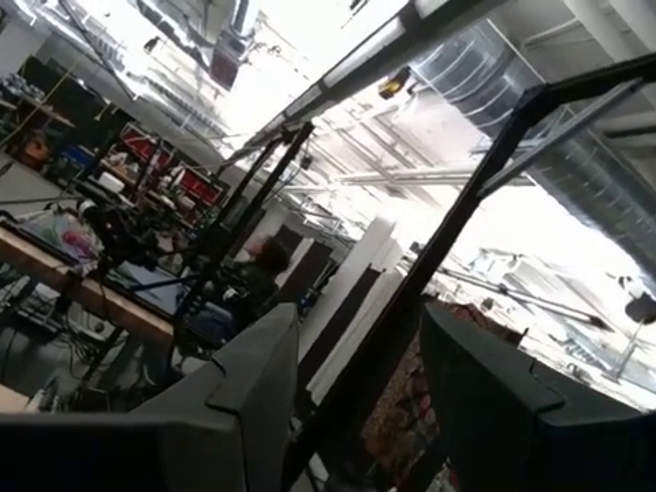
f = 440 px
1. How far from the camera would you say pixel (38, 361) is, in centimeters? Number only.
221.3
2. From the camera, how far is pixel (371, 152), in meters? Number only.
4.515
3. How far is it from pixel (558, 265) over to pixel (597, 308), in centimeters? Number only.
44.9
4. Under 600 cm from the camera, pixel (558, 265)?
yes
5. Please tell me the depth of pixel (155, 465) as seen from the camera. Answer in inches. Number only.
1.4
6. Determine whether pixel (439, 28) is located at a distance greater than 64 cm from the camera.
yes
